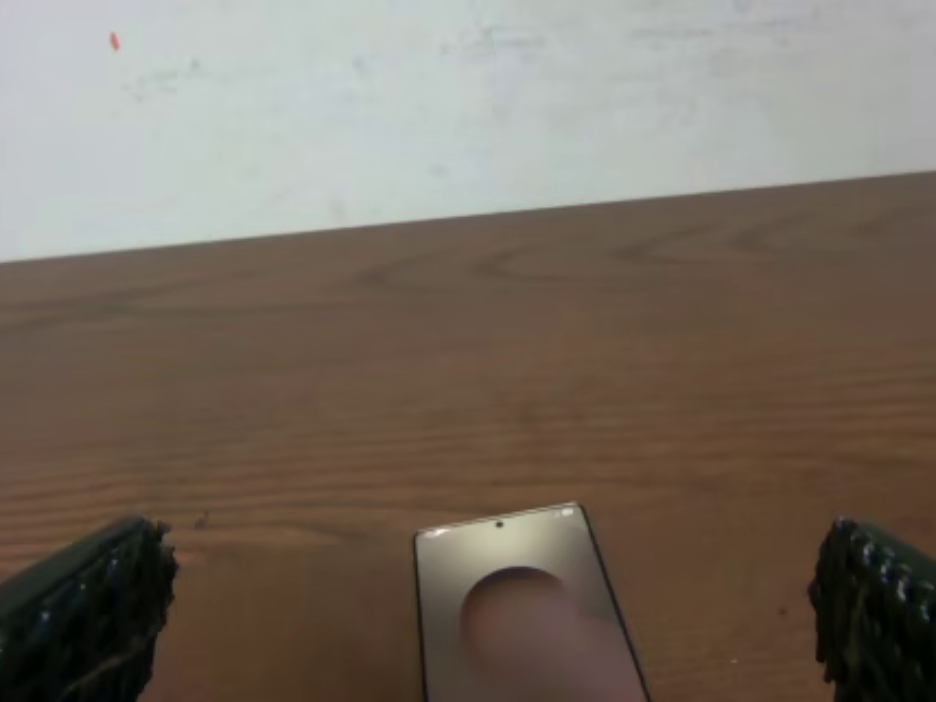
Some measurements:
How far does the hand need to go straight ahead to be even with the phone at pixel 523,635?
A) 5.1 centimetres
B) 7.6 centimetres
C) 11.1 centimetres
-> C
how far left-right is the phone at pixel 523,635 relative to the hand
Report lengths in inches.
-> right: 0.4 inches
